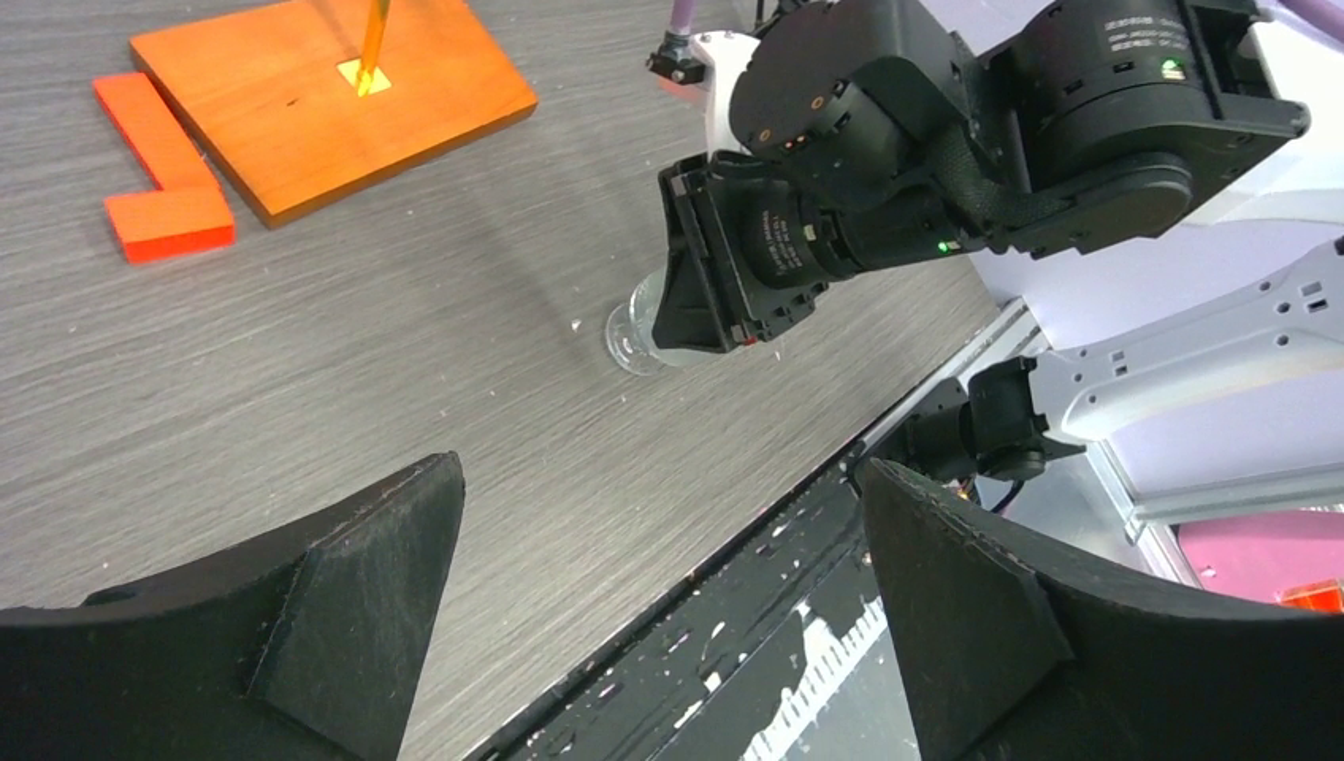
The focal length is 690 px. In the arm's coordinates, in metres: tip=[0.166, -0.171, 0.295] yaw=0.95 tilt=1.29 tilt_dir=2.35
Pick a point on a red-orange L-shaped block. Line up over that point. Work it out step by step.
Red-orange L-shaped block: pixel (170, 221)
Spot straight below the gripper: (401, 578)
Offset right in the image ≈ -0.143 m
Offset up in the image ≈ 0.169 m
Image right, in the arm's axes = (cos(yaw), sin(yaw)) = (cos(0.95), sin(0.95)) = (0.582, 0.813)
Image up, in the arm's axes = (-sin(yaw), cos(yaw)) = (-0.813, 0.582)
Move = offset right × image right + offset up × image up = -0.143 × (0.582, 0.813) + 0.169 × (-0.813, 0.582) = (-0.221, -0.018) m
Target = tip + move = (0.166, -0.171) + (-0.221, -0.018) = (-0.055, -0.189) m
Distance to move = √((-0.221)² + (-0.018)²) = 0.222 m
Already lined up (within 0.02 m)? 0.222 ≥ 0.02, so no
